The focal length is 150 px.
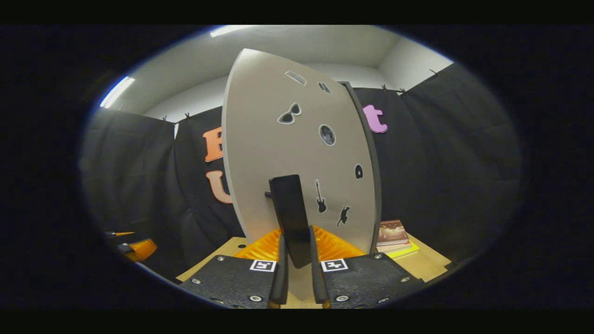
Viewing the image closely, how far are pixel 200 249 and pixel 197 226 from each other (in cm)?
25.9

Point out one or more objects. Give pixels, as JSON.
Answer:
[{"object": "door", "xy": [278, 157]}]

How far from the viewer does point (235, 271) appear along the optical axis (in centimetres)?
6.0

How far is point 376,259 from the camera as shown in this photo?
67 millimetres

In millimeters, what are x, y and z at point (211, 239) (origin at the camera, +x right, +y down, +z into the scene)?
(-653, 587, 866)

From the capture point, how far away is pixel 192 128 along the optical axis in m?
0.870

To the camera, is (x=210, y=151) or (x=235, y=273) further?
(x=210, y=151)

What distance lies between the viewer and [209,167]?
0.918 meters

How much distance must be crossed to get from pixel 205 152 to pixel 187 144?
0.175 metres

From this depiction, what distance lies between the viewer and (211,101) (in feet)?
3.603

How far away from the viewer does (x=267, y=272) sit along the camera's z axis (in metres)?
0.063

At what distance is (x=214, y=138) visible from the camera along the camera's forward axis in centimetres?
93.3

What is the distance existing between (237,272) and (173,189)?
1148mm

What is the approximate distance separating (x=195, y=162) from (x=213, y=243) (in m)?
0.711

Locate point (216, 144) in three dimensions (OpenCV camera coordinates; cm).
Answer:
(-59.5, -22.0, 93.7)

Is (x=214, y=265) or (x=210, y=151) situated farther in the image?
(x=210, y=151)

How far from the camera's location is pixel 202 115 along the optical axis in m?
0.896
